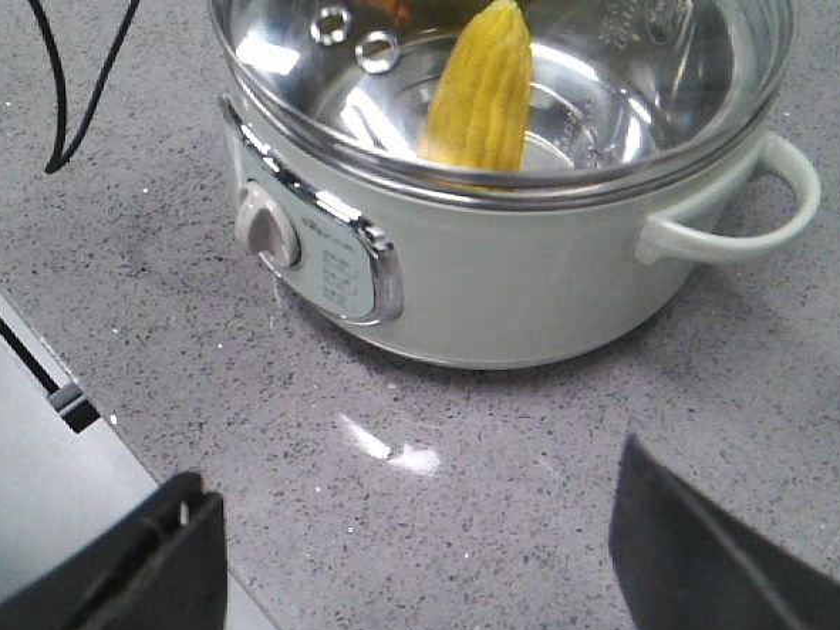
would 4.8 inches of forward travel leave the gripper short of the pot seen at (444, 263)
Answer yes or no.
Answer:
Yes.
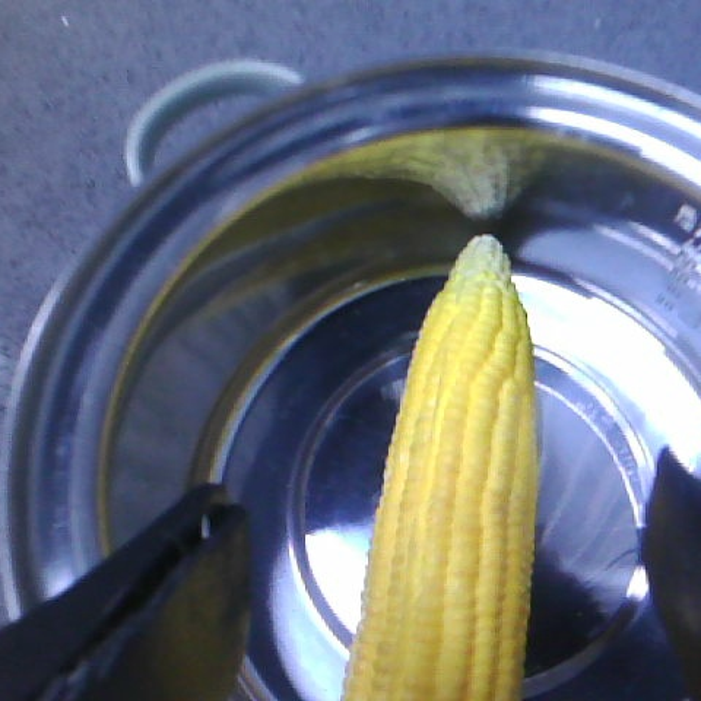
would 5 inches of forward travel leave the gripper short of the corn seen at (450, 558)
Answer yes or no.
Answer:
No.
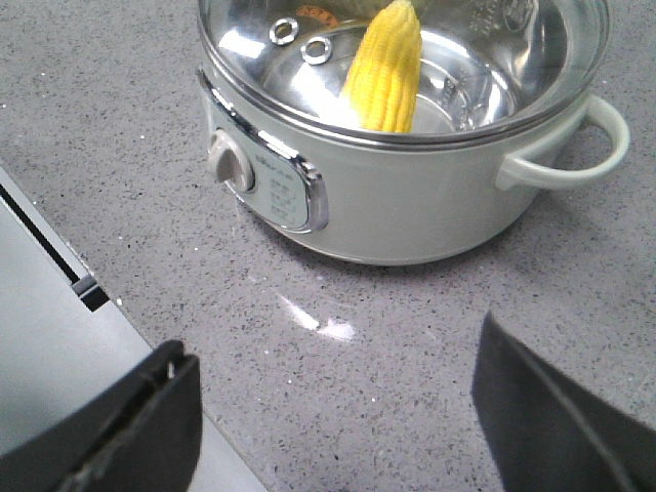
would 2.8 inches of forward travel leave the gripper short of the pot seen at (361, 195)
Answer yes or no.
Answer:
Yes.
